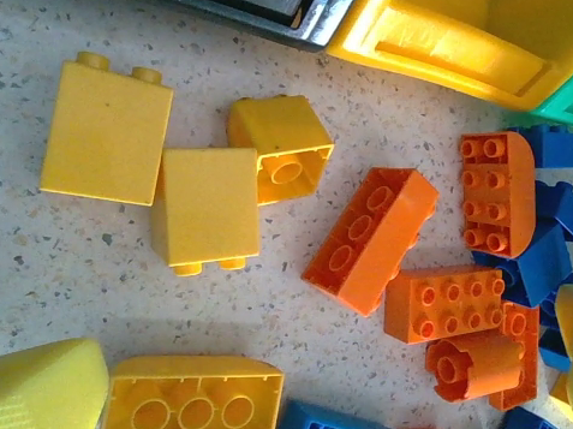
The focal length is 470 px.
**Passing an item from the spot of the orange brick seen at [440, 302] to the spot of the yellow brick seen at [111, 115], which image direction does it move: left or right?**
left

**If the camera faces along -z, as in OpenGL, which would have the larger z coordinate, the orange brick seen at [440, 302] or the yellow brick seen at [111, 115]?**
the yellow brick

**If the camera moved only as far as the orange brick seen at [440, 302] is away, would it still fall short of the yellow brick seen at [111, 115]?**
no

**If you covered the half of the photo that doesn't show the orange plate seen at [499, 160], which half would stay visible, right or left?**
right

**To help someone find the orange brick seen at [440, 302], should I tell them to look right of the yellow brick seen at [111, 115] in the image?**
yes

